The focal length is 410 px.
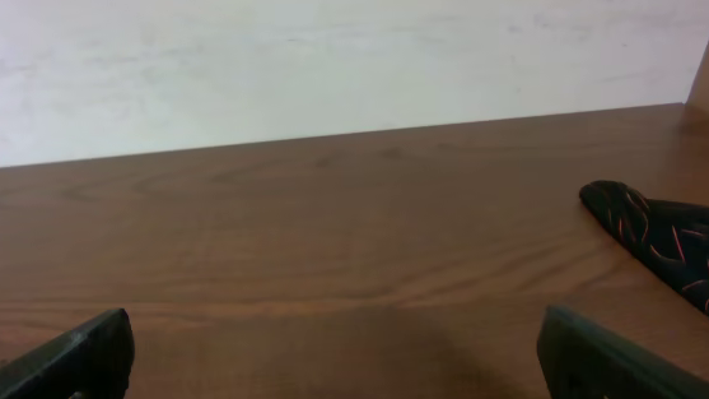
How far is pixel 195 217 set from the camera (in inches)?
17.73

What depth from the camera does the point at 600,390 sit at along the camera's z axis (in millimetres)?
78

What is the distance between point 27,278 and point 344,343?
0.315 m

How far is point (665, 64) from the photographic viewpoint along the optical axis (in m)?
0.610

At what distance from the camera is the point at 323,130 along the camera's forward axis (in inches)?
24.09

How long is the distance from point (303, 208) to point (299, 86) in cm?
20.7

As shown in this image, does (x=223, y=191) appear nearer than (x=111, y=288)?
No

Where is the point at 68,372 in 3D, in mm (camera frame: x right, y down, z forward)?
(-51, 31, 71)

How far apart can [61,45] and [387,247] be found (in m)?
0.497

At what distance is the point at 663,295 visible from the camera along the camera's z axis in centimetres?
32.5

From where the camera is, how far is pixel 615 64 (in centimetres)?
60.3

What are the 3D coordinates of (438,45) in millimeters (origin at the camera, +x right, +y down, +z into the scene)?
(114, -210, 563)

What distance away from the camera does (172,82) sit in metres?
0.551

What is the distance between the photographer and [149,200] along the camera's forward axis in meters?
0.485

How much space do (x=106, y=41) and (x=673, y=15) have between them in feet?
2.497

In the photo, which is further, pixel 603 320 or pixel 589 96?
pixel 589 96

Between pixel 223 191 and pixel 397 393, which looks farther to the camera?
pixel 223 191

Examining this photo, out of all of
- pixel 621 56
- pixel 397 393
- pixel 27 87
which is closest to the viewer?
pixel 397 393

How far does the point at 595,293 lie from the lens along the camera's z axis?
329 millimetres

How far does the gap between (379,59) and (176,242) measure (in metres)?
0.355

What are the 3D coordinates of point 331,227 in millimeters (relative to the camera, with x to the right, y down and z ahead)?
(-24, 28, 423)

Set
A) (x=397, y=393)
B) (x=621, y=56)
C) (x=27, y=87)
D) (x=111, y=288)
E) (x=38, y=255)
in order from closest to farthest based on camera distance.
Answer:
1. (x=397, y=393)
2. (x=111, y=288)
3. (x=38, y=255)
4. (x=27, y=87)
5. (x=621, y=56)

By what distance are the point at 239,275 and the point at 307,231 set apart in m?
0.084
